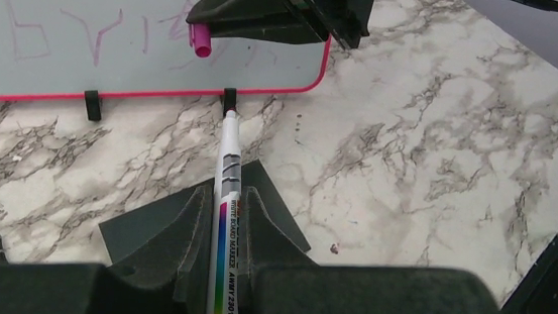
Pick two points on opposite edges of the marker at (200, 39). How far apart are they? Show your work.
Physical size ≈ 2.2 cm
Endpoints: (200, 24), (200, 57)
Size in pixels = 57 - 24 = 33 px
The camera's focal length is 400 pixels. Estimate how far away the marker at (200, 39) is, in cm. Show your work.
Distance from the camera = focal length · physical size / size in pixels = 400 · 2.2 / 33 = 26.7 cm
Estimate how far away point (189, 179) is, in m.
0.397
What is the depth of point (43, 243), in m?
0.346
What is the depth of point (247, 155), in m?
0.418
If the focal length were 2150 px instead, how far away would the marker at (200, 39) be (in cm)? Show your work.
Distance from the camera = focal length · physical size / size in pixels = 2150 · 2.2 / 33 = 143.3 cm
